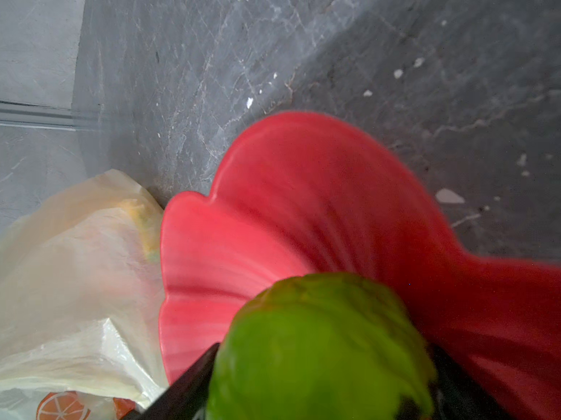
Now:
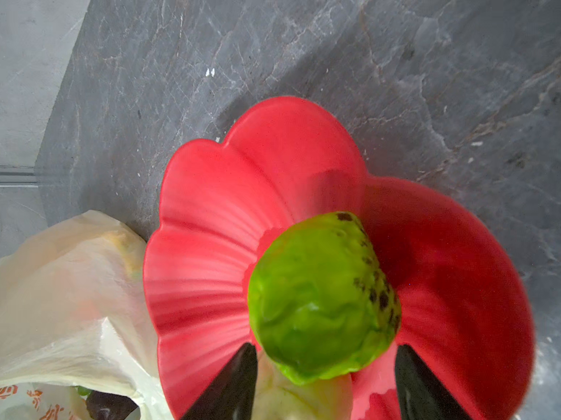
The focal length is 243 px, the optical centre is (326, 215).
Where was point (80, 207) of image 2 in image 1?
[109, 160]
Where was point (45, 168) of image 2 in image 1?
[79, 112]
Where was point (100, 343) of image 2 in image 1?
[102, 343]
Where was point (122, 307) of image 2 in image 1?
[134, 299]
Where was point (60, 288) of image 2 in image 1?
[64, 272]
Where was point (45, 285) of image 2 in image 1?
[48, 268]
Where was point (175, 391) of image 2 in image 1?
hidden
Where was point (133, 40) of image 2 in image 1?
out of view
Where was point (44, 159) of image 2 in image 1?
[77, 103]
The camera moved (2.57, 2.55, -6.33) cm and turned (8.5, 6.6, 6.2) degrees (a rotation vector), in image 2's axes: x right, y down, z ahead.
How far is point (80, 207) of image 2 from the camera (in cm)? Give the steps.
Match in image 1: (109, 160)
Lens distortion: small
Corrected for the turn = (109, 160) rotated by (-8.5, -6.6, -6.2) degrees = (54, 220)
Shift in x = 54 - 80 = -26 px
Pixels from centre = 54 - 326 = -272 px
Depth = (focal length * move right - pixels from centre * move ahead) / shift = (243 * 2.57 - (-272) * (-6.33)) / (-26) = (624.51 - 1721.76) / (-26) = -1097.25 / (-26) = 42.2 cm
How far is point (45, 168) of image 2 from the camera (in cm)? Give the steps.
Match in image 1: (79, 112)
Lens distortion: small
Corrected for the turn = (79, 112) rotated by (-8.5, -6.6, -6.2) degrees = (19, 172)
Shift in x = 19 - 45 = -26 px
Pixels from centre = 19 - 326 = -307 px
Depth = (focal length * move right - pixels from centre * move ahead) / shift = (243 * 2.57 - (-307) * (-6.33)) / (-26) = (624.51 - 1943.31) / (-26) = -1318.8 / (-26) = 50.7 cm
